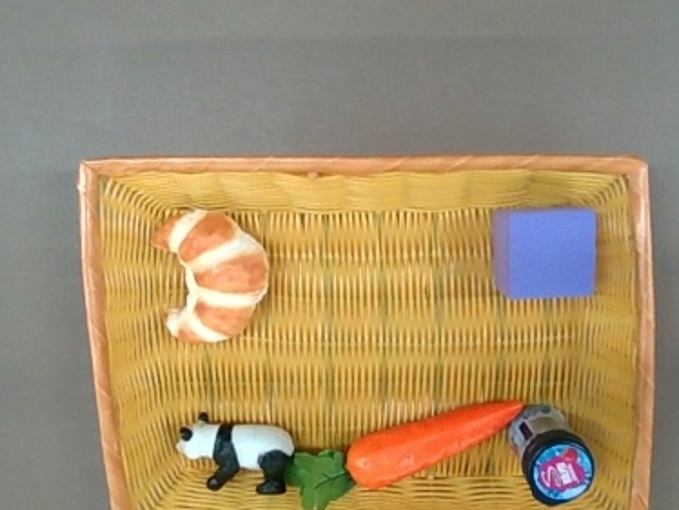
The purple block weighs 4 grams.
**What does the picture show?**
It shows a yellow woven basket on a grey surface, holding a croissant, a purple block, a panda figure, a carrot and a small jar with a black-rimmed lid.

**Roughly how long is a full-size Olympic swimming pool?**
50 metres

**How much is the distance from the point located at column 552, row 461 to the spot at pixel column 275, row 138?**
It comes to 12.4 inches.

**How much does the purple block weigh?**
The purple block weighs 4 grams.

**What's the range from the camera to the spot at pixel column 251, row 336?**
The spot at pixel column 251, row 336 sits about 22.0 inches away.

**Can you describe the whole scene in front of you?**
I'm looking down into a yellow wicker basket with an orange-brown rim, set against a plain grey background. A croissant and a purple block are in the upper part of the basket. Along the lower part are a black and white panda figure, an orange carrot with green leaves, and a small container with a colourful lid.

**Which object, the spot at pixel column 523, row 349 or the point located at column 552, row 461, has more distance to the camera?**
It's the spot at pixel column 523, row 349.

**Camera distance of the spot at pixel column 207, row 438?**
Estimated at 21.3 inches.

